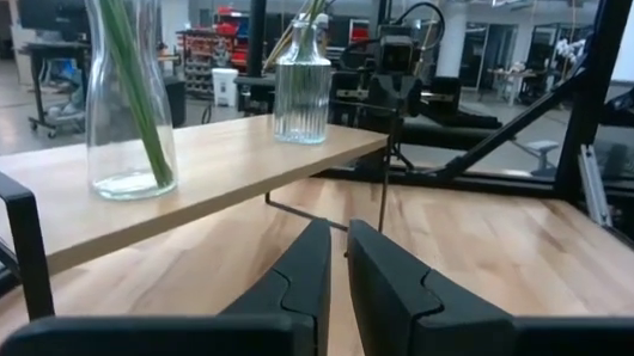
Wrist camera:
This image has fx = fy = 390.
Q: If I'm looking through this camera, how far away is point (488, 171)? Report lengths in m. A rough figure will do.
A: Approx. 0.83 m
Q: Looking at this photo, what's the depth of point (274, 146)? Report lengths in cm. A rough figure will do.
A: Approx. 40 cm
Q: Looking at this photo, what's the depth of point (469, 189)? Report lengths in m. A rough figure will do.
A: Approx. 0.79 m
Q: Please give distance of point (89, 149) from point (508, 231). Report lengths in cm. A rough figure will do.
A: Approx. 60 cm
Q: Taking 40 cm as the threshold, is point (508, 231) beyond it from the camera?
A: Yes
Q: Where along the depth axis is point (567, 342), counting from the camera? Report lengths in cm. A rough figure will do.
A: Approx. 4 cm
